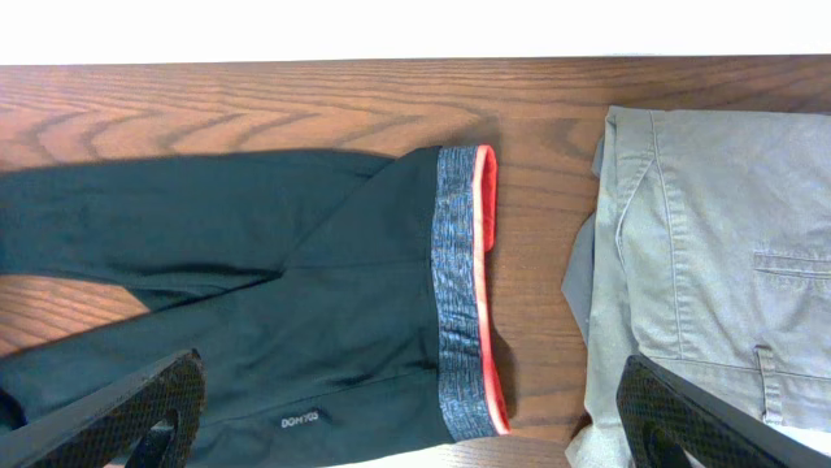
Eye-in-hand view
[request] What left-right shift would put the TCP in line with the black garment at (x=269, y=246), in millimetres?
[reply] 149mm to the left.
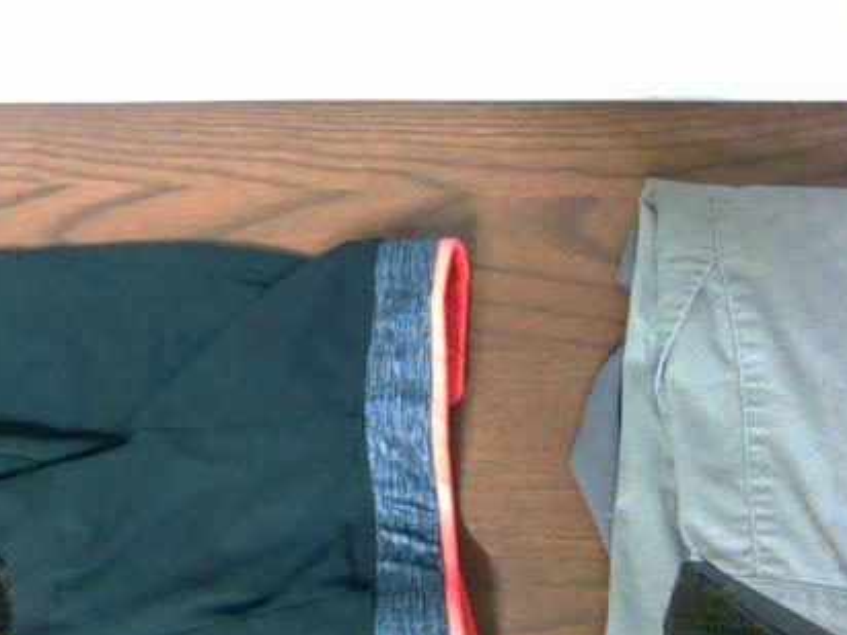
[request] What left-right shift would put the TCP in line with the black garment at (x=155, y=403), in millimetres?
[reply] 119mm to the left.
